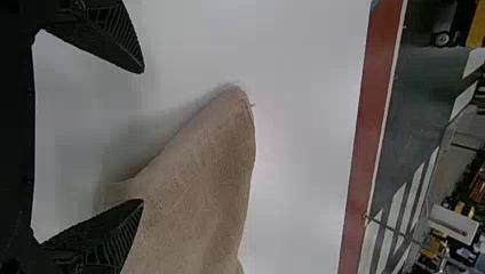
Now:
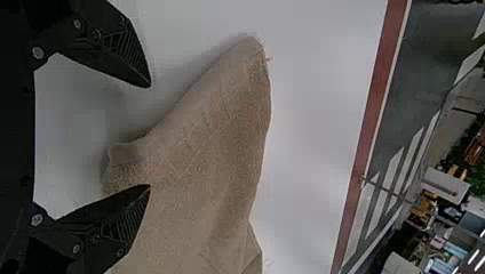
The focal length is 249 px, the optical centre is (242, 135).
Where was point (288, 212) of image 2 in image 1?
[281, 251]
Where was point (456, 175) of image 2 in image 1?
[464, 213]
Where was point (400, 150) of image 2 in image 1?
[403, 186]
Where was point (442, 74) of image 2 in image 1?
[436, 111]
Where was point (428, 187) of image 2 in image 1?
[436, 226]
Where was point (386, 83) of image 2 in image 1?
[381, 120]
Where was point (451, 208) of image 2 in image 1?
[463, 249]
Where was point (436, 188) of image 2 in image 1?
[445, 227]
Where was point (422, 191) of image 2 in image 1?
[430, 230]
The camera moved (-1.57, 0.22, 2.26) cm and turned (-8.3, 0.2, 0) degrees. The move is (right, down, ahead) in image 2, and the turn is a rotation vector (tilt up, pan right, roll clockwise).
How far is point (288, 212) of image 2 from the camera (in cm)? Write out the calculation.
Match in image 1: (281, 251)
Lens distortion: small
With the camera's turn undone = (281, 251) rotated by (8.3, -0.2, 0) degrees = (278, 210)
Shift in x = 278 - 288 = -10 px
Pixels from centre = 278 - 242 = 36 px
Depth = (focal length × move right - pixels from centre × move ahead) / shift = (249 × (-1.57) - 36 × 2.26) / (-10) = (-390.93 - 81.36) / (-10) = -472.29 / (-10) = 47.2 cm
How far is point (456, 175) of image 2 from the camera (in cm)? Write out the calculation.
Match in image 1: (464, 213)
Lens distortion: small
With the camera's turn undone = (464, 213) rotated by (8.3, -0.2, 0) degrees = (455, 175)
Shift in x = 455 - 456 = -1 px, too small to triangulate
Depth by eye ≈ 764.6 cm
